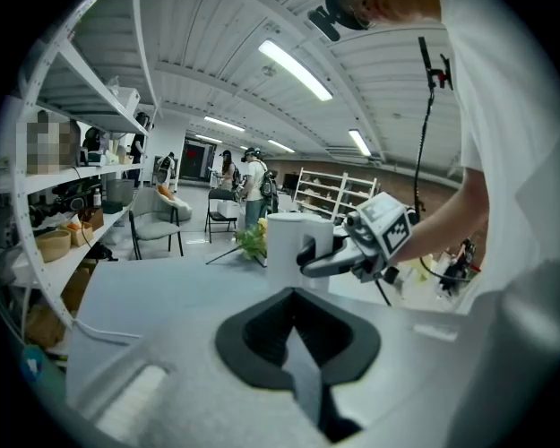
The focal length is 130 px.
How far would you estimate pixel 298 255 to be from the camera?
22.1cm

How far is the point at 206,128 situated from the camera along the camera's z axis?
4387 mm

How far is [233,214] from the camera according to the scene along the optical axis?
2071 millimetres

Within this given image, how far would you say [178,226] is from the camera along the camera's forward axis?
51.54 inches

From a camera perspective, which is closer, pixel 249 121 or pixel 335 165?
pixel 249 121

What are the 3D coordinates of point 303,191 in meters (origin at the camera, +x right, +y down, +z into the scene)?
(0.892, -1.264, 5.065)

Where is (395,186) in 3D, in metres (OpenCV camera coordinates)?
(3.475, -1.127, 3.209)

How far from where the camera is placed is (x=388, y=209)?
170 mm

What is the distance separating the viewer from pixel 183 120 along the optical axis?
352.9 centimetres

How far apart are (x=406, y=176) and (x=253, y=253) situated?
15.814ft

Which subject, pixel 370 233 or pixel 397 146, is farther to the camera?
pixel 397 146

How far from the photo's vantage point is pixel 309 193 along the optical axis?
4886 mm

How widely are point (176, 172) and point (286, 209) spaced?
14.223 ft

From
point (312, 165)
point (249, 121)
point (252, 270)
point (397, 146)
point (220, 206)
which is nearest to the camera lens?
point (252, 270)

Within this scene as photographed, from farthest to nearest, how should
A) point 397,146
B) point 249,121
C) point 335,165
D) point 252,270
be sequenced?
point 335,165, point 249,121, point 397,146, point 252,270

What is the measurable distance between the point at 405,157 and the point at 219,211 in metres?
4.769

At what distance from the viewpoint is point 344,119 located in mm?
2345

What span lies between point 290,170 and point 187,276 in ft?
17.866

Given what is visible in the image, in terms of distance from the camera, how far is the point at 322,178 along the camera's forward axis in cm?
475.0

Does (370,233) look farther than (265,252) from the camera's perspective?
No

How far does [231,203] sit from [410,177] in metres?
4.797

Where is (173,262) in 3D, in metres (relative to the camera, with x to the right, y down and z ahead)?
(-0.369, 0.132, 0.397)

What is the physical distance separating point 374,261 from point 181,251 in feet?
5.729
